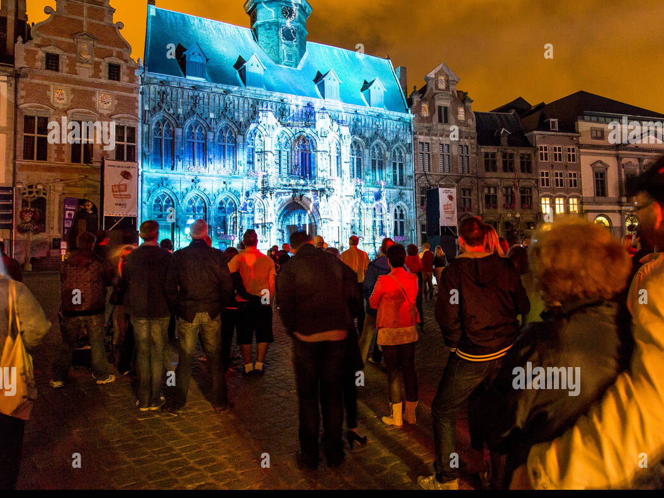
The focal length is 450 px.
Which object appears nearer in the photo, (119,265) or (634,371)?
(634,371)

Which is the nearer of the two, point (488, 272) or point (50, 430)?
point (488, 272)

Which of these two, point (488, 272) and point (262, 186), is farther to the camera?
point (262, 186)

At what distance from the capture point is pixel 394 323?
4.95 metres

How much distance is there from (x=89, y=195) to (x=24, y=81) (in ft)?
20.8

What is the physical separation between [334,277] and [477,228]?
141 cm

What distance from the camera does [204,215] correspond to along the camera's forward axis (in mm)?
26613

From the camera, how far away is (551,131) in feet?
118

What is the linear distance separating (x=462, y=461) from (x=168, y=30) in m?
30.9

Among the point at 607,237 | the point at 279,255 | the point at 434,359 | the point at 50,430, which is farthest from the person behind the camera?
the point at 279,255

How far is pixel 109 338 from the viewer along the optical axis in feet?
30.1

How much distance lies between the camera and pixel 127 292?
5764 mm

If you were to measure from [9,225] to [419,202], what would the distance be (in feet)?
81.3

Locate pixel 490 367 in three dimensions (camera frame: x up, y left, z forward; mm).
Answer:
(-907, -1211, 3353)

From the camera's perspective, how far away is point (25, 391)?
10.4ft

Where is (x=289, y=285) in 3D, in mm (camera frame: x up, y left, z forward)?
(-339, 387, 4201)

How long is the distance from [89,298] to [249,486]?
4.13 meters

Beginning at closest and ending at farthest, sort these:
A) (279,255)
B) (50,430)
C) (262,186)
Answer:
(50,430) → (279,255) → (262,186)

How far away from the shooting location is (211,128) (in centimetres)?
2714

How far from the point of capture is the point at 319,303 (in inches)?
162

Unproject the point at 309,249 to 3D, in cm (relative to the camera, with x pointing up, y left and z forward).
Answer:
(-1, 21, 428)

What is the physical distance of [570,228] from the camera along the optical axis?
195 cm

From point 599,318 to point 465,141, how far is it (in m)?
35.0
